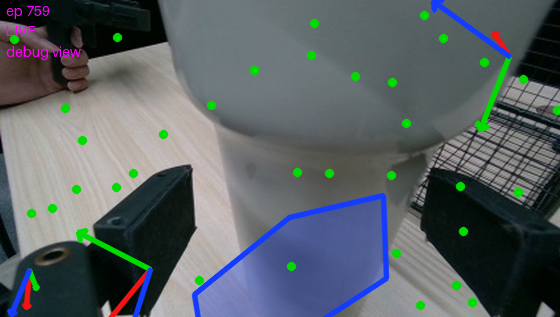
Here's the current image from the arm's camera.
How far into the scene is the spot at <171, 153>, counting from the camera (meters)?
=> Roughly 0.29 meters.
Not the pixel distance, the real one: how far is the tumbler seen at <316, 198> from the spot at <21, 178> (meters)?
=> Roughly 0.30 meters.
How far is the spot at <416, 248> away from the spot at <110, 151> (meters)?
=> Roughly 0.29 meters.
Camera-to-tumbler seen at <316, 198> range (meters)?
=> Roughly 0.09 meters.
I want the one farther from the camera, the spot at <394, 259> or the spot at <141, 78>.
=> The spot at <141, 78>.
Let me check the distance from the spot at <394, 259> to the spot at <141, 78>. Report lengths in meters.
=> Roughly 0.40 meters.
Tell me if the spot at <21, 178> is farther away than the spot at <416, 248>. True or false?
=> True.
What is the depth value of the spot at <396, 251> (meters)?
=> Roughly 0.20 meters.
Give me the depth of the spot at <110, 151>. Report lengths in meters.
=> Roughly 0.29 meters.
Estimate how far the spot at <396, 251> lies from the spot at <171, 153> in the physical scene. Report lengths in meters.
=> Roughly 0.22 meters.
